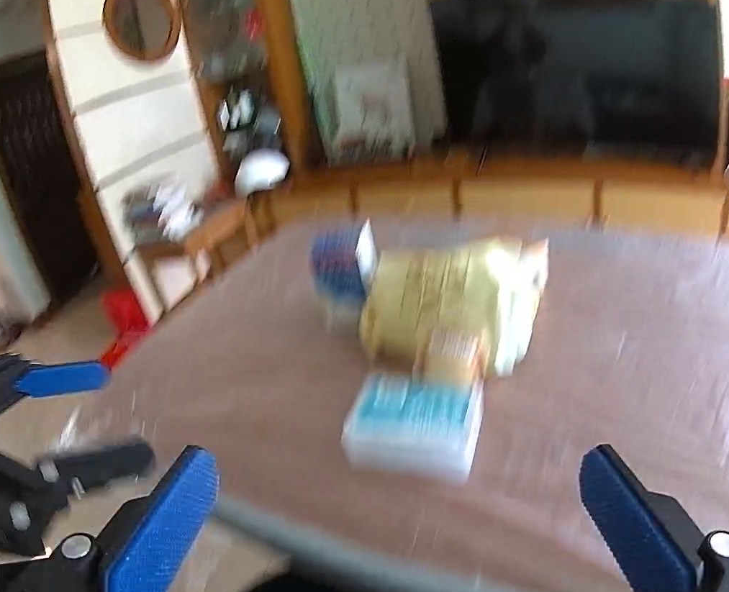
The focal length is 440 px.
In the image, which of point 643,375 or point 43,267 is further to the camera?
point 43,267

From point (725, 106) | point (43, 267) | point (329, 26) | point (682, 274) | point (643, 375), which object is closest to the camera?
point (643, 375)

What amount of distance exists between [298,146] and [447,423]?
2156 mm

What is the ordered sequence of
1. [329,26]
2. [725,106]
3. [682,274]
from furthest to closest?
[329,26] > [725,106] > [682,274]

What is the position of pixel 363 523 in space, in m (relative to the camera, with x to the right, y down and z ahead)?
(-0.003, 0.127, 0.226)

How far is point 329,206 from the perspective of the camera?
200.1 cm

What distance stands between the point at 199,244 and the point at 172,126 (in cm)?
73.9

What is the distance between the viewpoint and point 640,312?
33.0 cm

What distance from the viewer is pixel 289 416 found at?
31.3 centimetres

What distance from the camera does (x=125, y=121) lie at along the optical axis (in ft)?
5.79

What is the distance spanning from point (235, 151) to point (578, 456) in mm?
2451

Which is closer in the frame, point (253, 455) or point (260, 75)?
point (253, 455)

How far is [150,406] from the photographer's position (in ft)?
1.15

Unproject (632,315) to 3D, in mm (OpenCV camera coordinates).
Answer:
(229, 13, 329)

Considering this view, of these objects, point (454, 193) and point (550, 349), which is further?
point (454, 193)

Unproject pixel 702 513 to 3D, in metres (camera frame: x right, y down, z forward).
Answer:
(0.199, 0.126, 0.181)

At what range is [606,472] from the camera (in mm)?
84

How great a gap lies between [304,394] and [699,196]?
5.783 ft

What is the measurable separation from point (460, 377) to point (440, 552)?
12.1 cm

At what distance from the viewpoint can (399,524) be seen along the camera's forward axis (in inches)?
8.74

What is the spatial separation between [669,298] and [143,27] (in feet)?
8.07

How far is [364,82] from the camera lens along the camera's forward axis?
2.09 metres

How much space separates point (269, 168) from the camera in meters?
2.12
